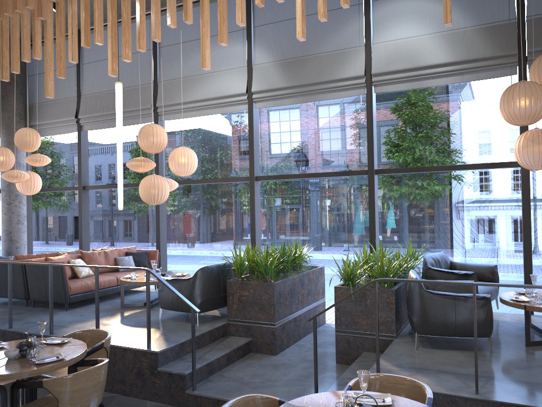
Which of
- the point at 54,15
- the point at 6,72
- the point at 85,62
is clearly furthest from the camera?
the point at 85,62

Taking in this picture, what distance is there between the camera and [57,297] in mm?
7044

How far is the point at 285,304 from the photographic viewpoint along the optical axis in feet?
20.0

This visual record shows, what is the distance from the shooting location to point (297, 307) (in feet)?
21.2

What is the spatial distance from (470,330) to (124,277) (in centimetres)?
512

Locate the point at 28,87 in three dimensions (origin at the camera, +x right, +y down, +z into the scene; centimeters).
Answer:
(-550, -264, 1066)

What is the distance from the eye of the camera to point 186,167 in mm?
7390

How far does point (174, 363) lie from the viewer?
504 centimetres

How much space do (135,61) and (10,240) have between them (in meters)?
4.76

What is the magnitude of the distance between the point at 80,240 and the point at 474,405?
8.44 m

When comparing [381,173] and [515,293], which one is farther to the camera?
[381,173]

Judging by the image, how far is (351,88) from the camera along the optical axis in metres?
7.32

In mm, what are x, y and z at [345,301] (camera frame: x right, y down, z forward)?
(861, 1131, 5434)

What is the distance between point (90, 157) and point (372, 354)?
33.0 metres

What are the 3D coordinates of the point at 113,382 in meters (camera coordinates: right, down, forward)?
(-1.74, 1.97, 5.18)

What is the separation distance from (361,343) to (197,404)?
193 cm

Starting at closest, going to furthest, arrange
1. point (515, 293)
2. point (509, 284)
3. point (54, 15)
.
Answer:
point (509, 284), point (515, 293), point (54, 15)

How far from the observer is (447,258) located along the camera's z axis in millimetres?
6549

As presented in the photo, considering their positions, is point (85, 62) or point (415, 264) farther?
point (85, 62)

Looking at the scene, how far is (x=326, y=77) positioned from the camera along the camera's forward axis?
24.4 ft

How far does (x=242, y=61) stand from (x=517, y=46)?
4.26 metres

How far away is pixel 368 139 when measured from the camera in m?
7.16

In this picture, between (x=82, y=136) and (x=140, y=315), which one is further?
(x=82, y=136)
